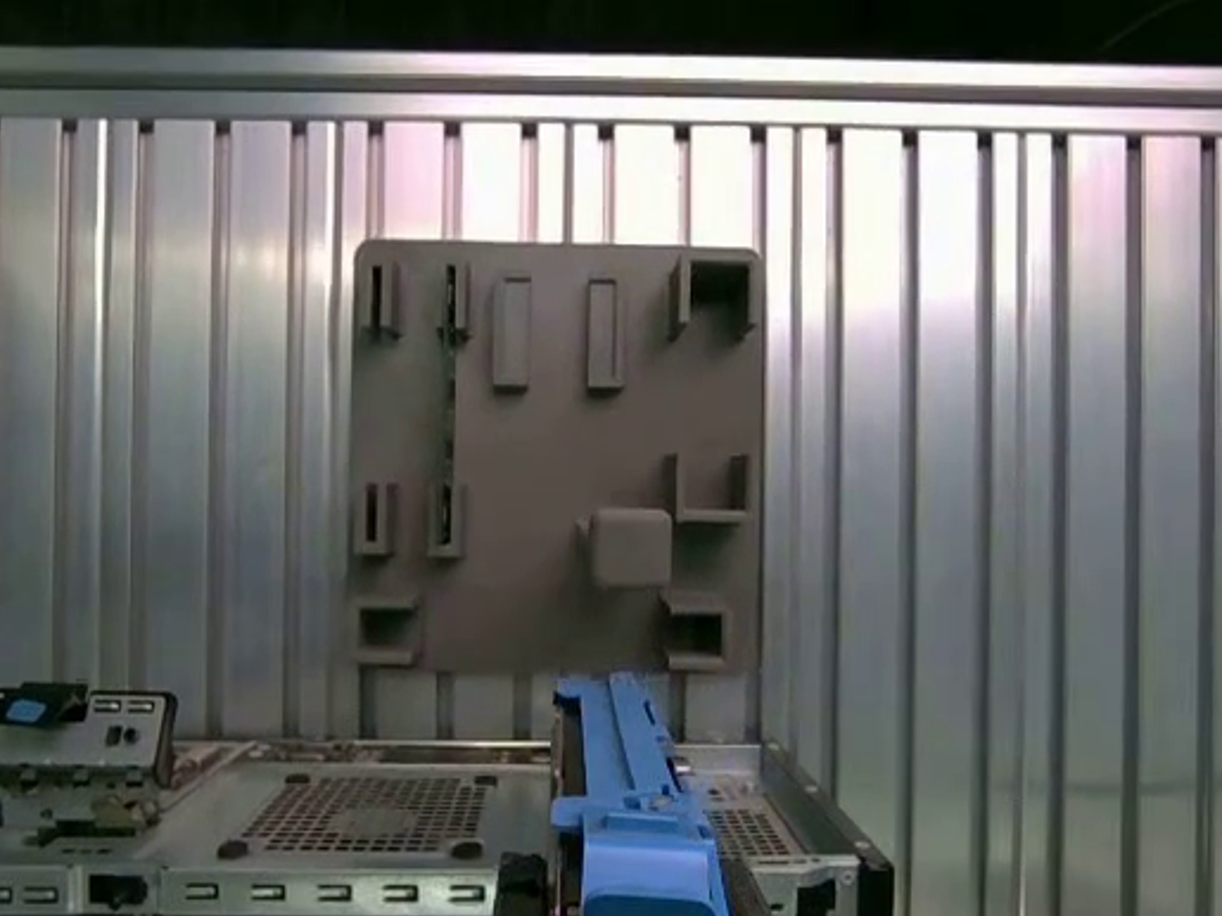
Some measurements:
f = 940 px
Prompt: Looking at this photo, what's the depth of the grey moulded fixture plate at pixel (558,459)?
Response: I'd say 47.2cm.

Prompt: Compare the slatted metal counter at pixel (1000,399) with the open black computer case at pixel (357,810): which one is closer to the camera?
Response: That's the open black computer case.

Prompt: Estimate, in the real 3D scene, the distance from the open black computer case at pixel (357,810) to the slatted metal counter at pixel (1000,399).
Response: 37.4cm

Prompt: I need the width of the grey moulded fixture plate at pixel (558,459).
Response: Approximately 20.2cm.

